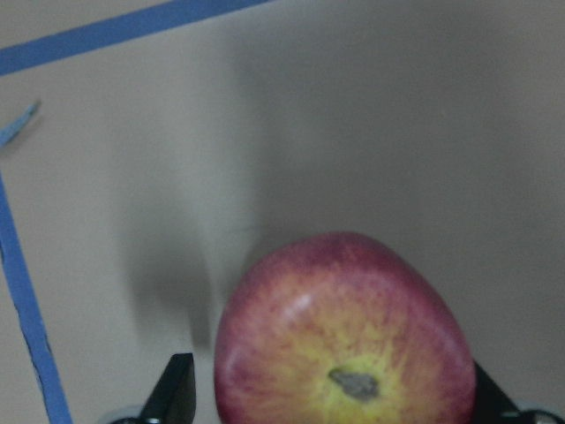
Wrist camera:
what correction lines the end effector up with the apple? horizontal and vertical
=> 0 mm right / 35 mm up.
